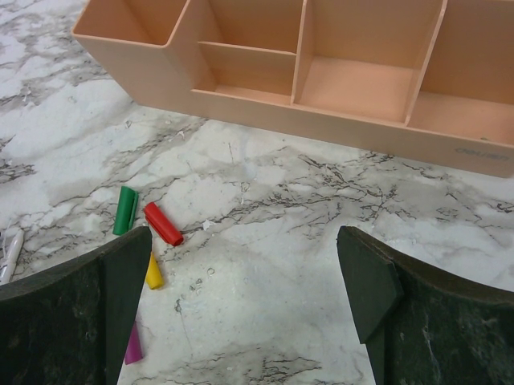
Swiping the white pen at 8,268 toward the gripper: right or left, from the camera's view? Return JSON.

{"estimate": "right"}

To put the peach desk organiser at 402,78 dead centre, is aiming the camera a bit more to the left the correct fix? Return JSON.

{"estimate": "no"}

If someone behind the camera can't find the white pen at 8,268, should I say check to the left or right of the red cap at 156,218? Return JSON.

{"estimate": "left"}

